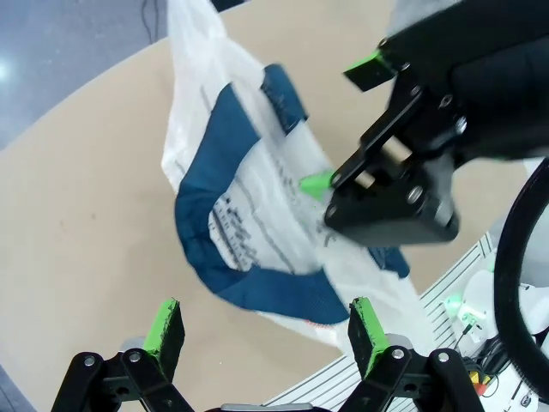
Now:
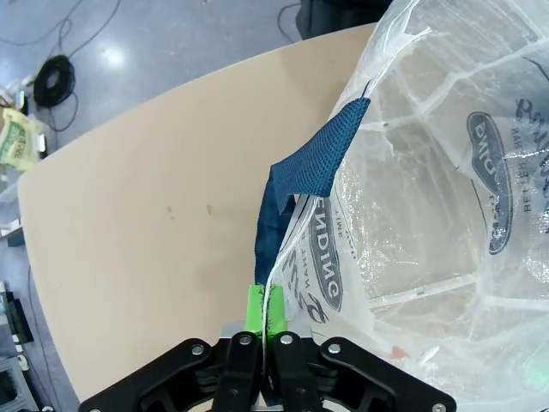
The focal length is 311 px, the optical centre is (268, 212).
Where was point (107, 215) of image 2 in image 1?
[13, 242]
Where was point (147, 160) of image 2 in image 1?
[33, 185]
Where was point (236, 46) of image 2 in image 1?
[108, 42]
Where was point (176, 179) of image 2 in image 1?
[60, 197]
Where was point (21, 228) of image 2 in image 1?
out of view
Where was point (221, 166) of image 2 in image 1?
[94, 176]
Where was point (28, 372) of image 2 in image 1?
out of view
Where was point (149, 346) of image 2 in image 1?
[78, 348]
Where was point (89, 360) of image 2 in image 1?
[36, 377]
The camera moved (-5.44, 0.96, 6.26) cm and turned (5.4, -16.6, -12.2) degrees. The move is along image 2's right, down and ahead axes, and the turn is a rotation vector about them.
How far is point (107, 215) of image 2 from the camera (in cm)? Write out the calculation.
Same point in image 1: (13, 242)
Lens distortion: too large to triangulate
Estimated depth ≈ 42.7 cm
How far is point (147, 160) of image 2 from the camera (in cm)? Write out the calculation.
Same point in image 1: (33, 185)
Lens distortion: too large to triangulate
Estimated depth ≈ 42.4 cm
